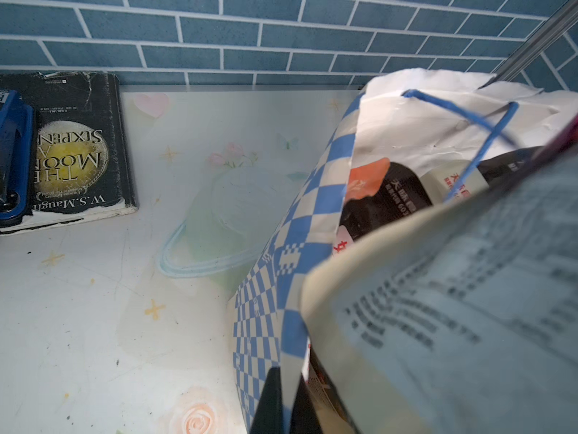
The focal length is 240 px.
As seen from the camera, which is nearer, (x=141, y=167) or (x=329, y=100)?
(x=141, y=167)

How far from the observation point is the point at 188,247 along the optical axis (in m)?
0.327

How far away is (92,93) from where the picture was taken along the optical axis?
35.9cm

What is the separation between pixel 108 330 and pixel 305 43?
1.633ft

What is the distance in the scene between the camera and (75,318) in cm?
26.9

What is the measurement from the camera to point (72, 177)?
308 millimetres

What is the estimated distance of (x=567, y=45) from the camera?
551 millimetres

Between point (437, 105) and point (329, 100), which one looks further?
point (329, 100)

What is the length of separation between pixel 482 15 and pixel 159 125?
0.614 meters

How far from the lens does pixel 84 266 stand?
290 millimetres

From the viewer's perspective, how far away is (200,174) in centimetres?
37.2

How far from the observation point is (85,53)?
1.199 feet

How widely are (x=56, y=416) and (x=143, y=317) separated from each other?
4.54 inches

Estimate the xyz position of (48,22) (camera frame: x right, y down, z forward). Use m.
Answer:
(-0.313, -0.236, 0.326)

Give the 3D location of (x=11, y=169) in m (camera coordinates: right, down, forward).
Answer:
(-0.325, -0.052, 0.281)

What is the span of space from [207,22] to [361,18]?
252mm

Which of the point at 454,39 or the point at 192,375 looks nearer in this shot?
the point at 192,375
